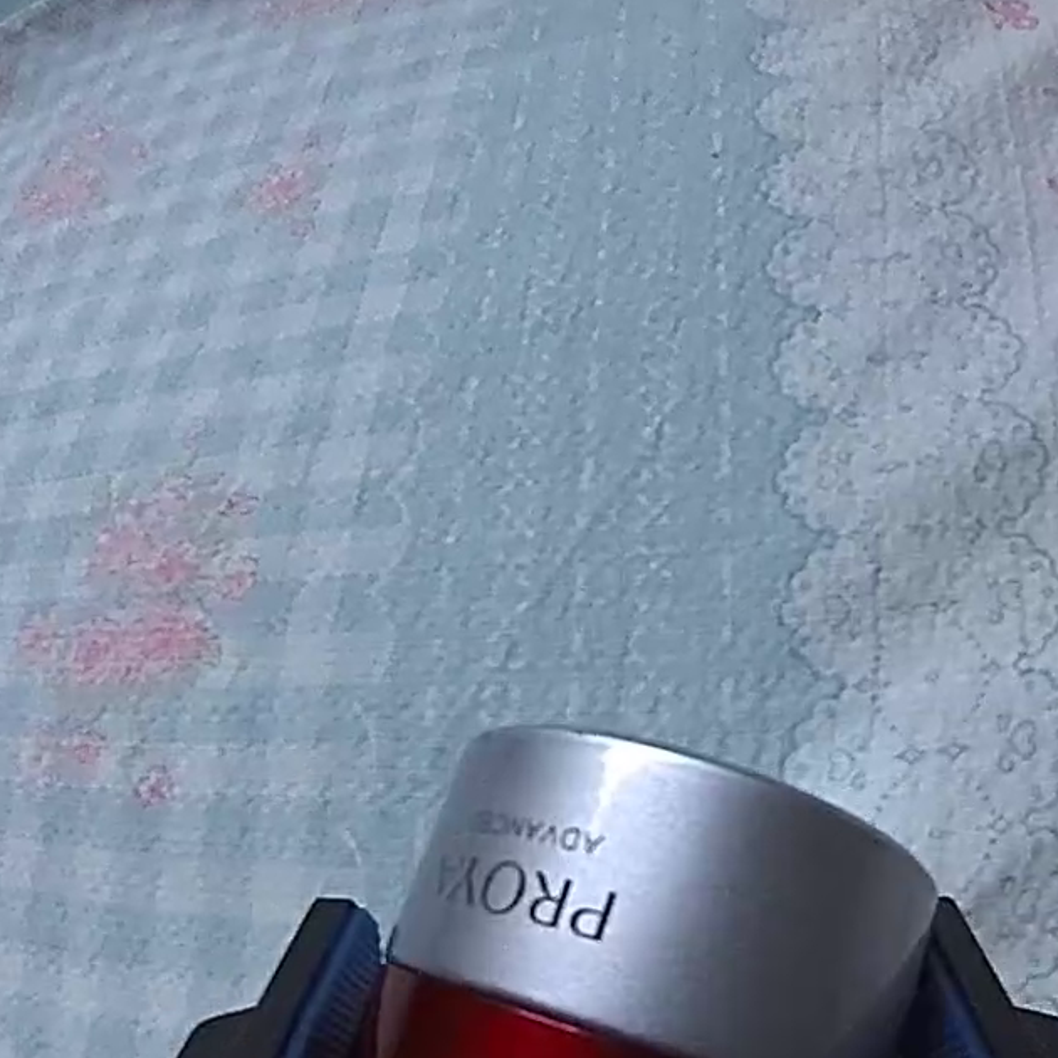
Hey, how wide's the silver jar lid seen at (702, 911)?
2.5 centimetres.
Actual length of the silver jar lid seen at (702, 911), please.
5.0 centimetres.
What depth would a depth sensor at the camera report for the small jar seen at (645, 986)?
8.3 centimetres.
